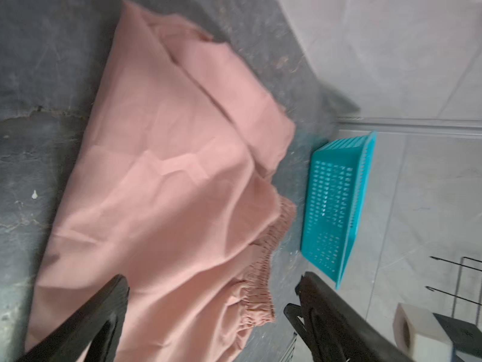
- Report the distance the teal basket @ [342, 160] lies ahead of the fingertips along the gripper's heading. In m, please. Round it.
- Approximately 0.33 m.
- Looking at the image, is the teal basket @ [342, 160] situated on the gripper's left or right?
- right
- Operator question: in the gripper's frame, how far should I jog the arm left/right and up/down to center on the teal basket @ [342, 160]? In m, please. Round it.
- Right 0.27 m, down 0.08 m.
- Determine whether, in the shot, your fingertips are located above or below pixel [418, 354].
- Above.
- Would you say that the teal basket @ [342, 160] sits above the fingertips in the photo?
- Yes.
